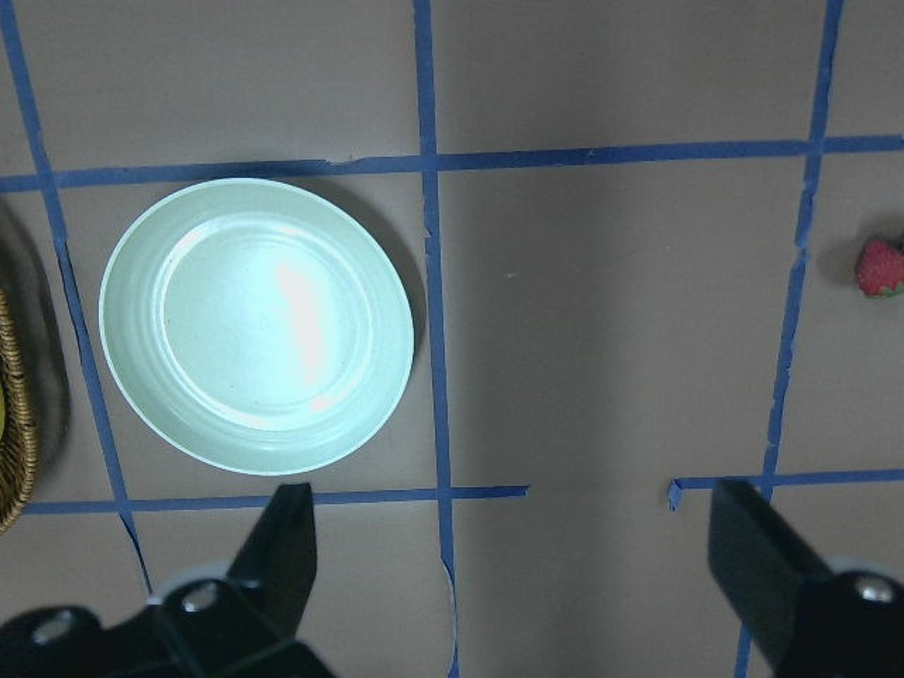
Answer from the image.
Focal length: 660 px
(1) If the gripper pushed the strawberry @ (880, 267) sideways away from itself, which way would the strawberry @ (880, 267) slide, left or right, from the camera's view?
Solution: right
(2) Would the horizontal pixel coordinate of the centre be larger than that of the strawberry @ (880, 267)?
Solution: no
